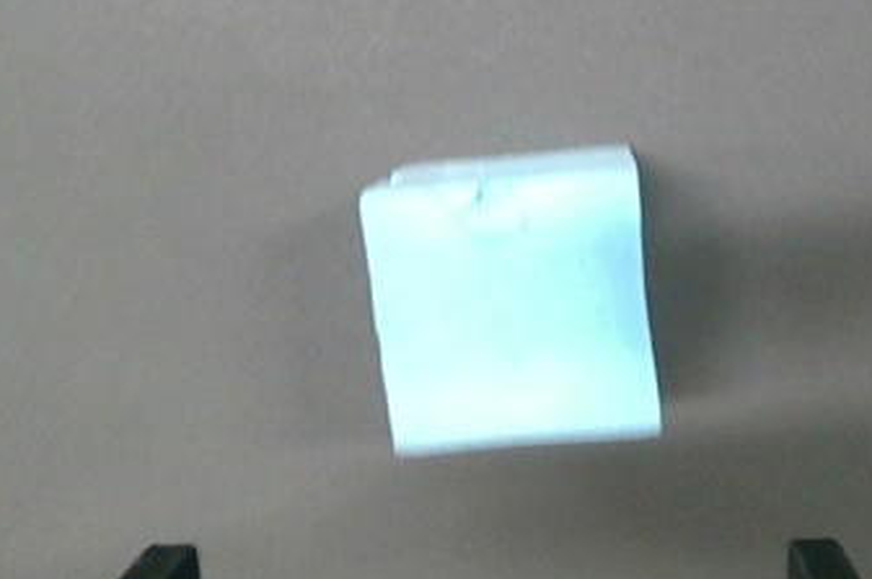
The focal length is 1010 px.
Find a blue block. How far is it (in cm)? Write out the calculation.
Position in the image: (511, 301)
Opposite edges: (374, 313), (645, 290)
Apparent span = √((645 − 374)² + (313 − 290)²) = 272 px
Real span ≈ 5.7 cm
Depth = focal length × real span ÷ apparent span = 1010 × 5.7 ÷ 272 = 21.2 cm
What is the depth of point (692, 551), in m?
0.284
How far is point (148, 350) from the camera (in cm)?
27.9
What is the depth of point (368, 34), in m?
0.262
